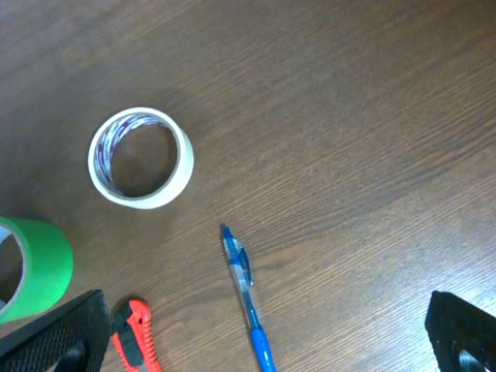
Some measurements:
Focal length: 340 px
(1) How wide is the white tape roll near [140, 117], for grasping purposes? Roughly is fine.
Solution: 9 centimeters.
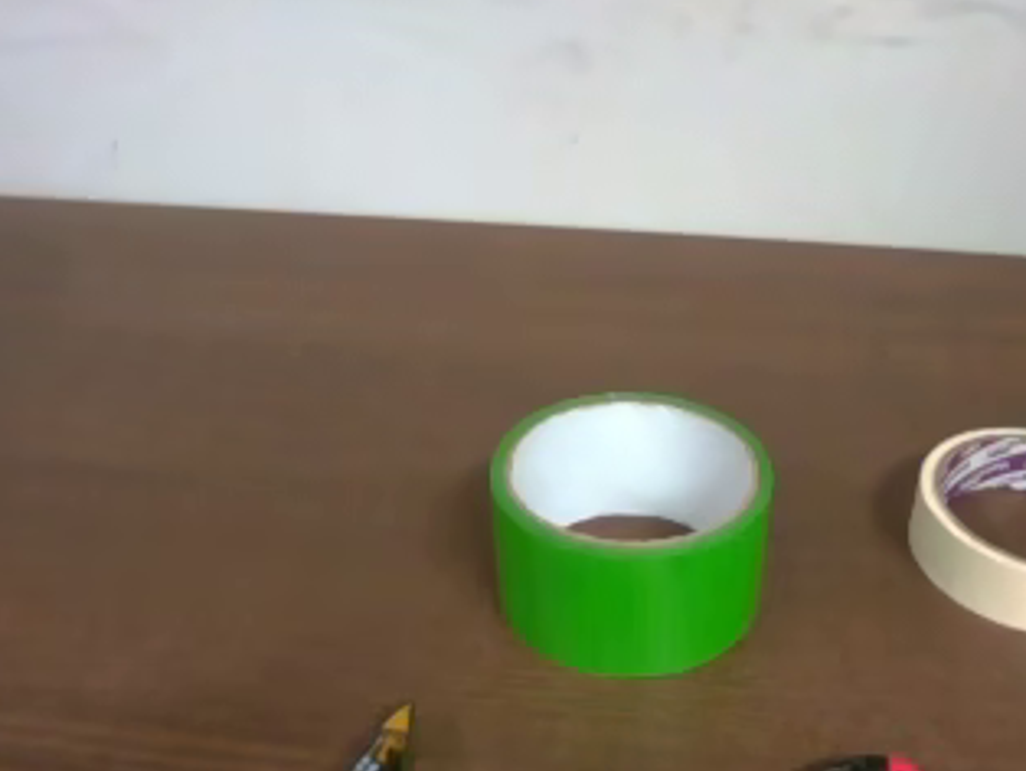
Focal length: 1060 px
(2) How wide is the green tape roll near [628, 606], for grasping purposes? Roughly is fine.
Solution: 8 centimeters.
